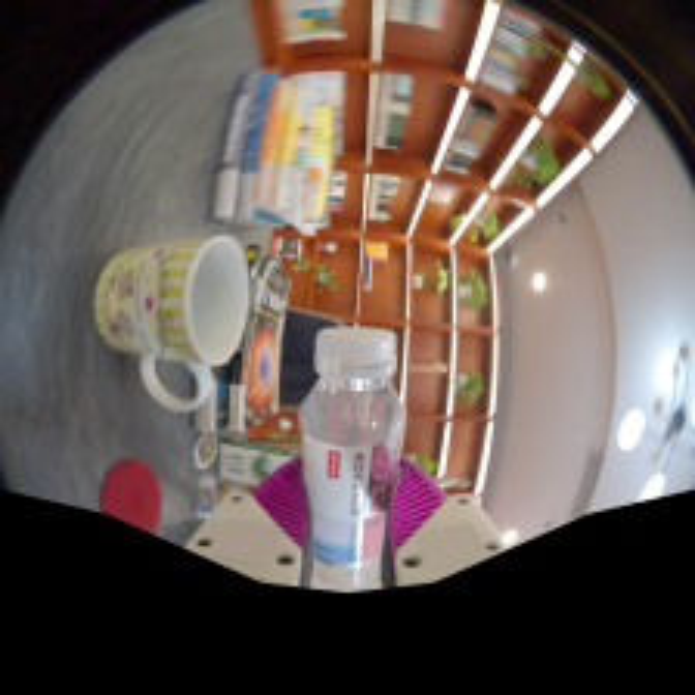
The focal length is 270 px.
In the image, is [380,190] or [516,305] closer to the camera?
[380,190]

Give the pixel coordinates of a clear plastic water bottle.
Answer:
(352,442)

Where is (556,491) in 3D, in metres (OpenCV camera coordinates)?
(1.505, 1.056, 1.267)

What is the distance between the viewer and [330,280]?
7.919ft

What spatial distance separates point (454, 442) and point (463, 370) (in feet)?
2.26

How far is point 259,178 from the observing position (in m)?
0.27

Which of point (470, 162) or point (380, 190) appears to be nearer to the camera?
point (470, 162)

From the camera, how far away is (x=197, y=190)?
21.3 cm

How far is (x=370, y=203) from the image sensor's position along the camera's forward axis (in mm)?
2015

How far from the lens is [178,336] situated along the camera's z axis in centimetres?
11.8

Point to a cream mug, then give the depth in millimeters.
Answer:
[172,305], 111 millimeters

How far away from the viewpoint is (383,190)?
1825mm

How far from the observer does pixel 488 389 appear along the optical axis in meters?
2.32

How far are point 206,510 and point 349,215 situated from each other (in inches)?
100.10

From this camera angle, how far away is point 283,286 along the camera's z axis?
43.4 centimetres

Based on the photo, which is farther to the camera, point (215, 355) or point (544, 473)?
point (544, 473)

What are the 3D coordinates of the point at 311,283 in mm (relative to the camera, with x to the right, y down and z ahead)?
(-342, -567, 2419)

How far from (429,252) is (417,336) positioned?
2.871 ft

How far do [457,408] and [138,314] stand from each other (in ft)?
8.48
